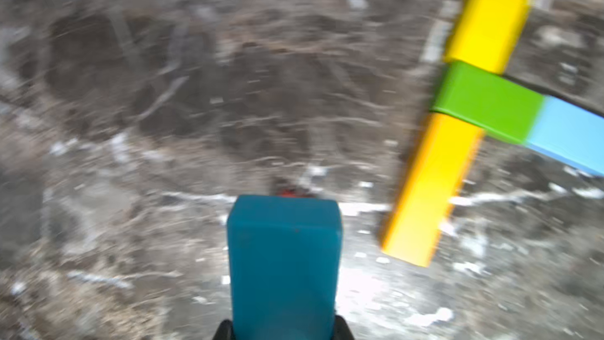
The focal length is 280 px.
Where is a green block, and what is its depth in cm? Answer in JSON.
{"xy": [478, 97], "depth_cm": 17.0}
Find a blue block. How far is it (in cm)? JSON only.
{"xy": [572, 135], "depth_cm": 17.2}
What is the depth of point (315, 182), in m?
0.19
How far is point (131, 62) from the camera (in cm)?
18.5
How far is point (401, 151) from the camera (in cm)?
19.0
